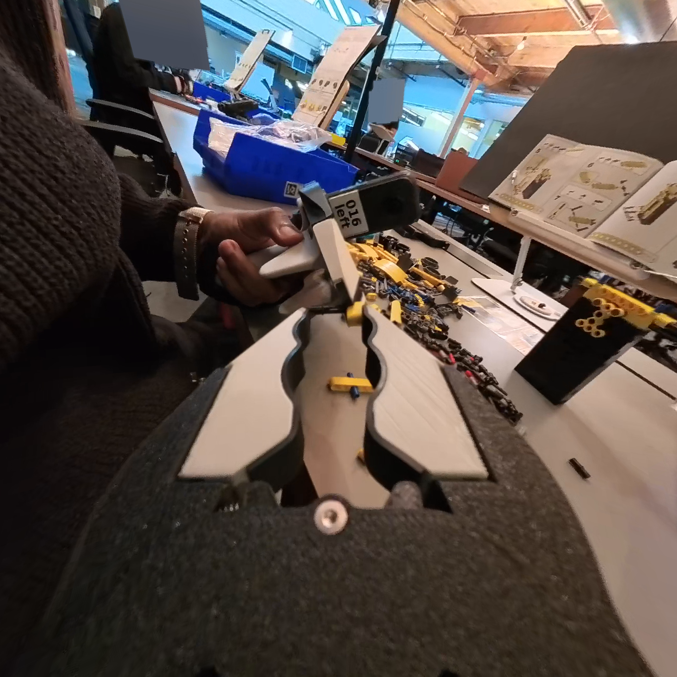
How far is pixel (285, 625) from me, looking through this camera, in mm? ~40 millimeters
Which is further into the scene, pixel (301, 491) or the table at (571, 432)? The table at (571, 432)
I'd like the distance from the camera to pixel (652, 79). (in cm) ~41.7 centimeters
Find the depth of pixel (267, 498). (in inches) ~2.3 inches
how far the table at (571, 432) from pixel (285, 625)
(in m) ~0.339 meters
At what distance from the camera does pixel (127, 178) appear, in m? ~0.249 meters
